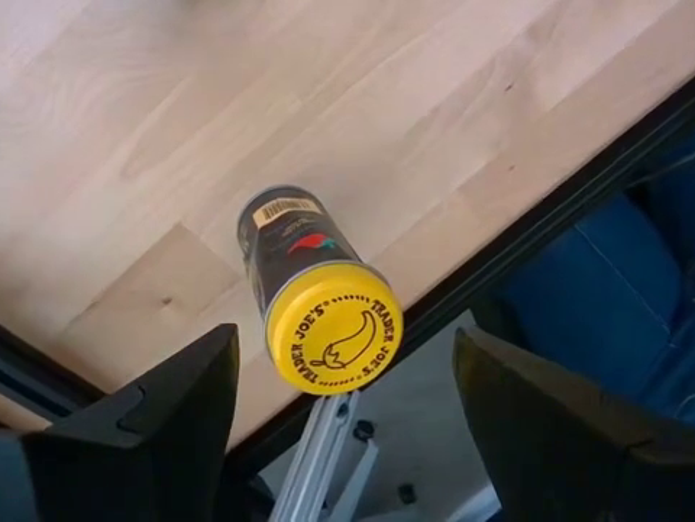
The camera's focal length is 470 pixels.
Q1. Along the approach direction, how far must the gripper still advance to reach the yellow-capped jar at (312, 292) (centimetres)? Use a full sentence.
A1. The axial distance from the jaws to the yellow-capped jar at (312, 292) is 4.8cm.

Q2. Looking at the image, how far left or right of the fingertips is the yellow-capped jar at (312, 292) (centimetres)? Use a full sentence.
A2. In the left-right direction, the yellow-capped jar at (312, 292) is displaced from the claw by 0.4cm to the left.

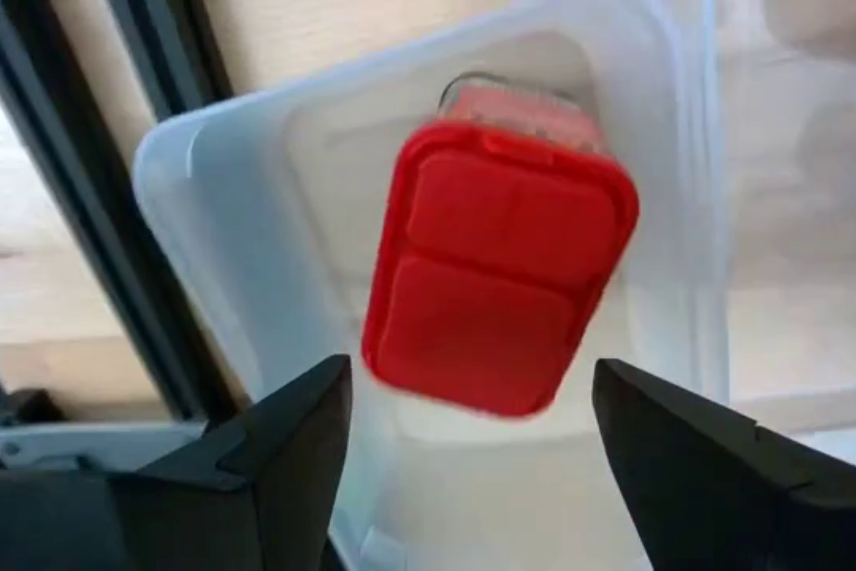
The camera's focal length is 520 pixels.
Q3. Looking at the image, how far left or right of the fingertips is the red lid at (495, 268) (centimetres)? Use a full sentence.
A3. In the left-right direction, the red lid at (495, 268) is displaced from the claw by 0.6cm to the right.

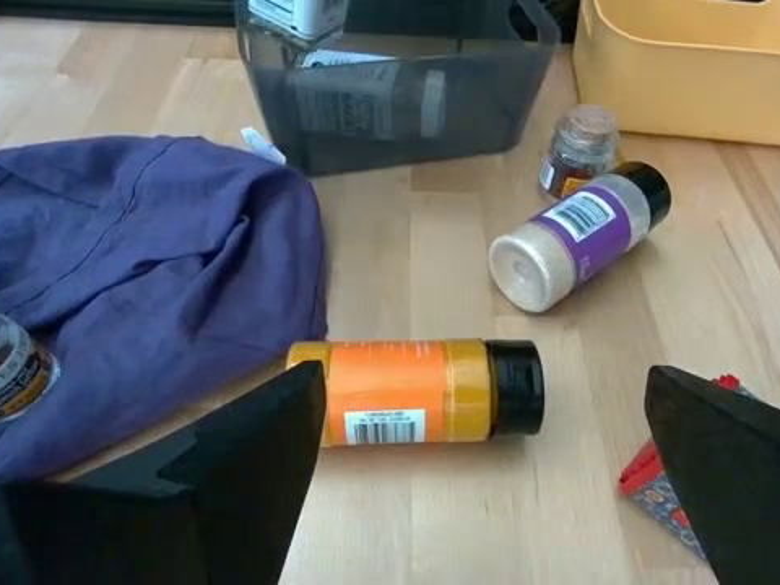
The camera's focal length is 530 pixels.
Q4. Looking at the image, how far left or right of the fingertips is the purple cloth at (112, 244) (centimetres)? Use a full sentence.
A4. In the left-right direction, the purple cloth at (112, 244) is displaced from the claw by 18.7cm to the left.

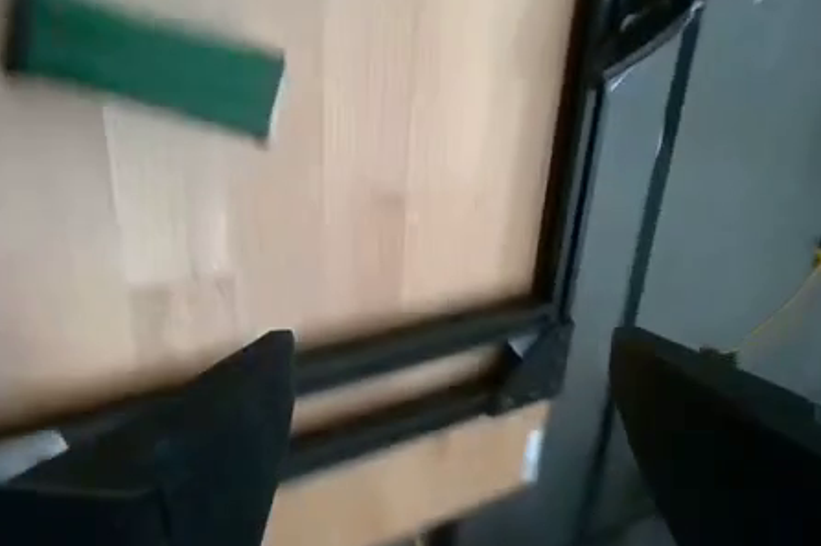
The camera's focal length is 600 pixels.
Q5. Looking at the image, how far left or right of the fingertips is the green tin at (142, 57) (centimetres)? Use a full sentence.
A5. In the left-right direction, the green tin at (142, 57) is displaced from the claw by 8.6cm to the left.

